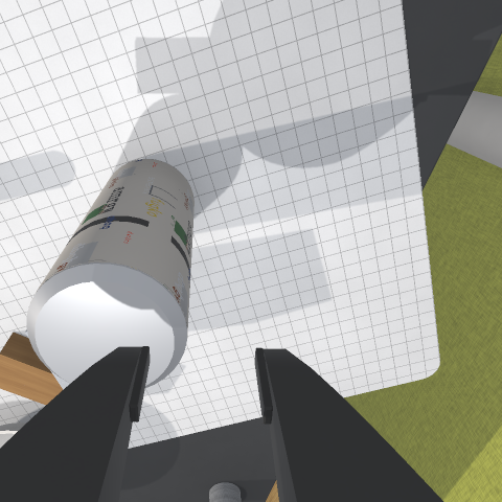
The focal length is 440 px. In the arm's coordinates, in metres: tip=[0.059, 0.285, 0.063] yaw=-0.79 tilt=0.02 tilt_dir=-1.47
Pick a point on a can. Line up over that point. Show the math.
Can: at (120, 276)
Going straight down, the gripper lands at: (202, 184)
Offset right in the picture ≈ -0.025 m
Offset up in the picture ≈ 0.013 m (measured parallel to the ground, though from here the point appears below the landing spot)
Picture right, in the arm's axes = (cos(yaw), sin(yaw)) = (cos(-0.79), sin(-0.79)) = (0.704, -0.710)
Picture up, in the arm's axes = (-sin(yaw), cos(yaw)) = (0.710, 0.704)
Move = offset right · picture right + offset up · picture up = -0.025 · (0.704, -0.710) + 0.013 · (0.710, 0.704) = (-0.008, 0.027) m
Target = tip + move = (0.059, 0.285) + (-0.008, 0.027) = (0.051, 0.312) m
Distance to move = √((-0.008)² + 0.027²) = 0.028 m
Lined up to begin with (within 0.02 m)? 0.028 ≥ 0.02, so no
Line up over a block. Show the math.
Block: at (23, 371)
Going straight down, the gripper lands at: (202, 184)
Offset right in the picture ≈ -0.118 m
Offset up in the picture ≈ -0.122 m
Picture right, in the arm's axes = (cos(yaw), sin(yaw)) = (cos(-0.79), sin(-0.79)) = (0.704, -0.710)
Picture up, in the arm's axes = (-sin(yaw), cos(yaw)) = (0.710, 0.704)
Move = offset right · picture right + offset up · picture up = -0.118 · (0.704, -0.710) + (-0.122) · (0.710, 0.704) = (-0.170, -0.002) m
Target = tip + move = (0.059, 0.285) + (-0.170, -0.002) = (-0.111, 0.283) m
Distance to move = √((-0.170)² + (-0.002)²) = 0.170 m
Lined up to begin with (within 0.02 m)? 0.170 ≥ 0.02, so no
